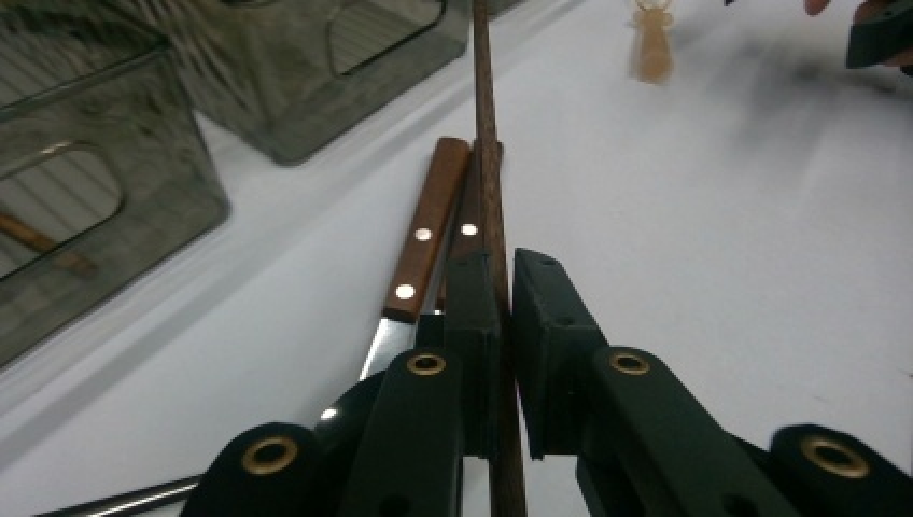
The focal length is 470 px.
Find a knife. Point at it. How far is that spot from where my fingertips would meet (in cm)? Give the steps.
Where the fingertips would meet: at (496, 289), depth ≈ 11.4 cm
Knife: at (408, 291), depth ≈ 17.4 cm
Forward = object depth - fingertip depth = 17.4 - 11.4 = 6.0 cm
Right of the fingertips ≈ -2.8 cm
Down from the fingertips ≈ 0.5 cm
Straight-line distance = sqrt(forward^2 + right^2 + down^2) = sqrt(6.0^2 + (-2.8)^2 + 0.5^2) = 6.6 cm
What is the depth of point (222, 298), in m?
0.178
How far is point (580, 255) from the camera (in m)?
0.205
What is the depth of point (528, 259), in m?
0.099
